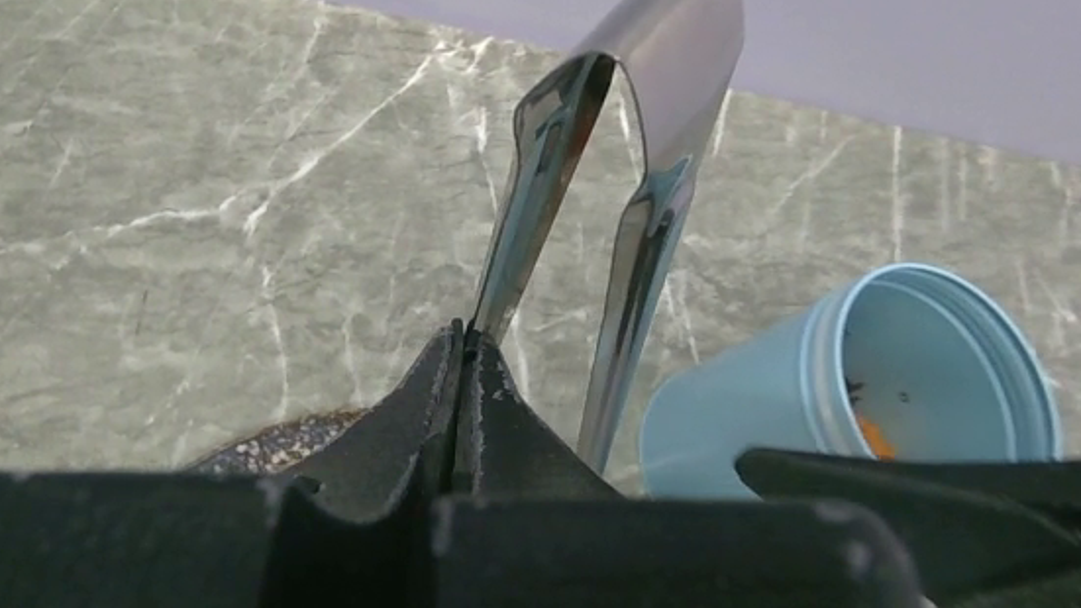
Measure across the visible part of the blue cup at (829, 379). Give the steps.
True span: about 17.3 cm
Edges: (653, 402), (1032, 354)
Apparent span = sqrt((1032 - 653)^2 + (402 - 354)^2) = 382 px
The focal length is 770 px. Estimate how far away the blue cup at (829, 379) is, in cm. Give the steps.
Distance = focal length * true span / apparent span = 770 * 17.3 / 382 = 34.9 cm
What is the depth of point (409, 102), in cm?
45.4
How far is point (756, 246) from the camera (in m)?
0.492
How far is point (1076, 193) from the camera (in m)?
0.623
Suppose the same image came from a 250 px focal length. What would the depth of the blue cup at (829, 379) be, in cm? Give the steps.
Distance = focal length * true span / apparent span = 250 * 17.3 / 382 = 11.3 cm
